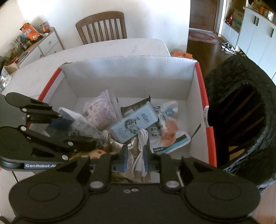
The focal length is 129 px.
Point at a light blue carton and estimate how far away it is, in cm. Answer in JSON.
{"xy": [133, 126], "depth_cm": 19.8}
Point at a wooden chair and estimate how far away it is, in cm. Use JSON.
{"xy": [100, 18], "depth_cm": 82.6}
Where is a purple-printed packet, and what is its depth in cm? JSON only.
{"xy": [102, 110], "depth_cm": 22.5}
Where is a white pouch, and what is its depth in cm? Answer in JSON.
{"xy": [169, 136], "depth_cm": 22.0}
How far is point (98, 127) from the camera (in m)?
0.228
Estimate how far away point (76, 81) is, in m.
0.263
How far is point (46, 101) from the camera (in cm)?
20.1
